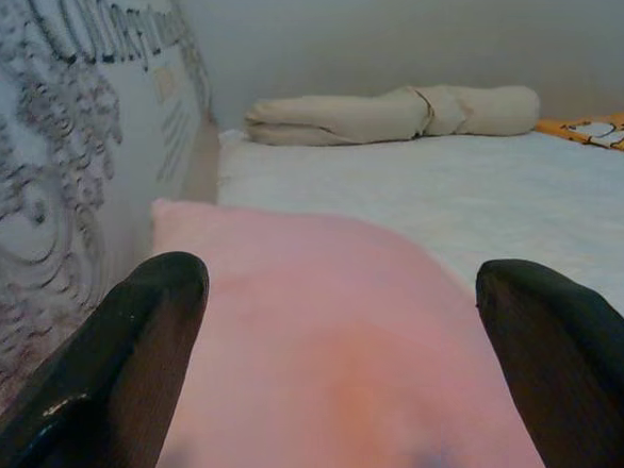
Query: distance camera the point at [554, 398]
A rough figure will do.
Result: Around 7 cm.
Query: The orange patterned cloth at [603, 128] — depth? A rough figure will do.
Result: Looks like 123 cm.
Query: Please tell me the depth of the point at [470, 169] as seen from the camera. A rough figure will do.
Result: Close to 96 cm.
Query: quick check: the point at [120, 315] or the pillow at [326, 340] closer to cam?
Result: the point at [120, 315]
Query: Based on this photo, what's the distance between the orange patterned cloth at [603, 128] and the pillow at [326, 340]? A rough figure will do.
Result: Roughly 136 cm in a straight line.
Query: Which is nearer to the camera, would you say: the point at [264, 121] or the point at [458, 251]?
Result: The point at [458, 251], it seems.
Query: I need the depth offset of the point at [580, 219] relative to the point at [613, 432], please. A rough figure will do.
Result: About 66 cm further away.
